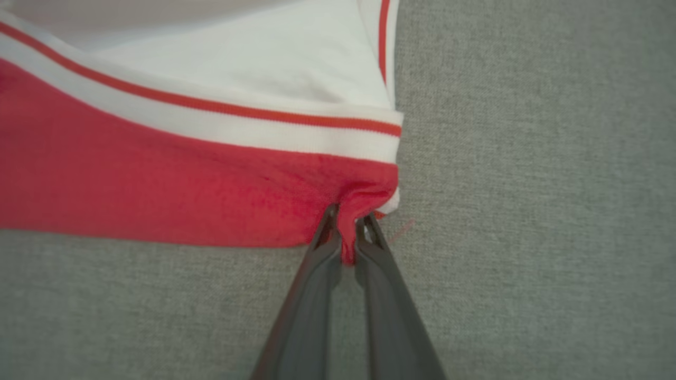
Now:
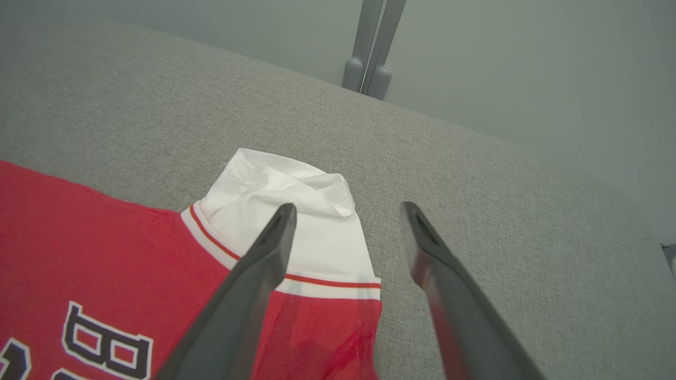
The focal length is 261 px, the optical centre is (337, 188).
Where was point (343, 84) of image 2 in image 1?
out of view
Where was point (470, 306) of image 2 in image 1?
on the gripper
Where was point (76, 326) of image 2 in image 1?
out of view
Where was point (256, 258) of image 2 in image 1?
on the gripper
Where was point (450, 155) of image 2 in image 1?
out of view
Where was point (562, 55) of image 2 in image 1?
out of view
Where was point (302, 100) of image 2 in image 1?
out of view
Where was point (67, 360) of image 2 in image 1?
out of view
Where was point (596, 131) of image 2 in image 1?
out of view
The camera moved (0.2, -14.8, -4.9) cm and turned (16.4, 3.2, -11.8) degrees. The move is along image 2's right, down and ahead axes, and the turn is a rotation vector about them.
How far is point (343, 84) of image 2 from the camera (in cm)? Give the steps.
Same point in image 1: out of view, so can't triangulate
Estimated depth ≈ 62.8 cm
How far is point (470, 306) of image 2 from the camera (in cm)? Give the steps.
Same point in image 1: it moves with the camera, so can't triangulate
Estimated depth ≈ 6.6 cm
